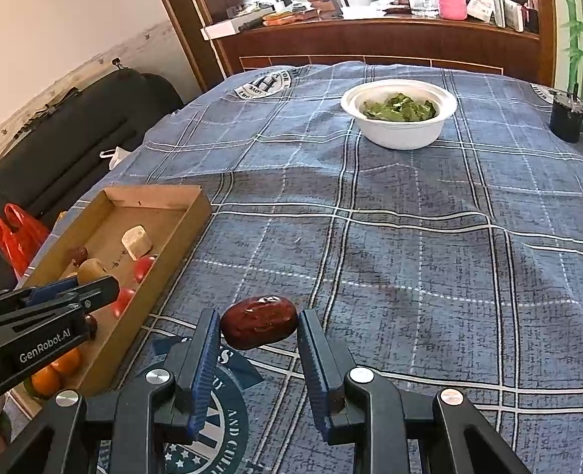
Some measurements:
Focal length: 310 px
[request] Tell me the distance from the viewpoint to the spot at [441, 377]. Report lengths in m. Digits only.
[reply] 0.179
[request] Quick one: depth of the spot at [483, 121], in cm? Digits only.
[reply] 37.2
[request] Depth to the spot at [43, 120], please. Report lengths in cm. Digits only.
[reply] 95.4
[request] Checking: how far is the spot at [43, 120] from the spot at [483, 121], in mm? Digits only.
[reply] 1517
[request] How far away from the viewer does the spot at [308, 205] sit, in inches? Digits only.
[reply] 12.6
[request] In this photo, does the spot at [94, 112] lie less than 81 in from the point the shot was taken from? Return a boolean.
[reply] True
